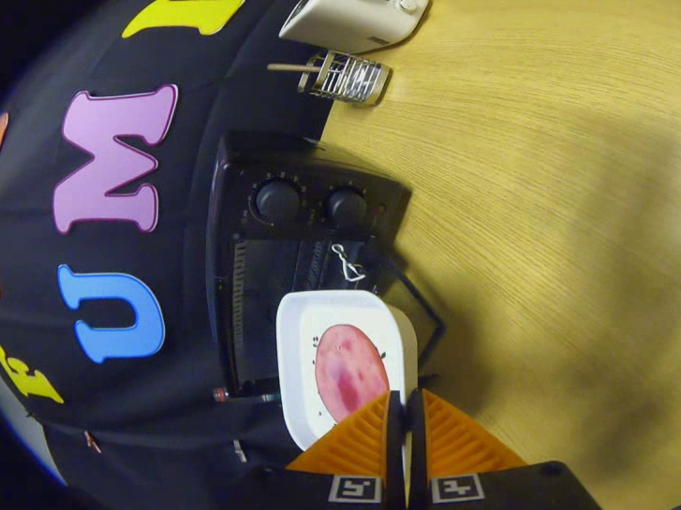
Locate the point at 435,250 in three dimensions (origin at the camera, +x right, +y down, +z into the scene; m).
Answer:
(0.093, -0.006, 0.290)

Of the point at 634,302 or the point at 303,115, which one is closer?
the point at 634,302

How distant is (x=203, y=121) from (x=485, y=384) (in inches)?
29.69

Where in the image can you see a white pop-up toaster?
(355, 9)

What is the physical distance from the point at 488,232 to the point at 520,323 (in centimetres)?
9.5

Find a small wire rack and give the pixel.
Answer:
(346,78)

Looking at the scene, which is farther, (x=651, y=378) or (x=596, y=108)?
(x=596, y=108)

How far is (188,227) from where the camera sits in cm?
67.1

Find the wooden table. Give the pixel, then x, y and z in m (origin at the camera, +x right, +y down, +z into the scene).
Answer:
(599,204), at (0.182, -0.046, 0.155)

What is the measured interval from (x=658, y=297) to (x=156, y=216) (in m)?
0.838

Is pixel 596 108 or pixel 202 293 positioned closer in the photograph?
pixel 596 108

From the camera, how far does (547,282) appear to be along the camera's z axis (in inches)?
7.45

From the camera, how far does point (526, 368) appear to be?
0.193 m

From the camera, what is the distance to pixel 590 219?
0.528 ft

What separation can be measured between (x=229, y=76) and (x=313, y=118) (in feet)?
0.865

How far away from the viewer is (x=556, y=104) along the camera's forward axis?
17.5 cm

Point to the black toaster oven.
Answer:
(243, 195)

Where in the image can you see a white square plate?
(316, 321)

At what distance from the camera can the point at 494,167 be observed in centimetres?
23.6

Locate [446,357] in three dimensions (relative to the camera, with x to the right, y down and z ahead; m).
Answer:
(0.100, 0.115, 0.266)

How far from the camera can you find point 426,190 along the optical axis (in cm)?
30.5

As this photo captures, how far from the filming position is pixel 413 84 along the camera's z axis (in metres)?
0.331
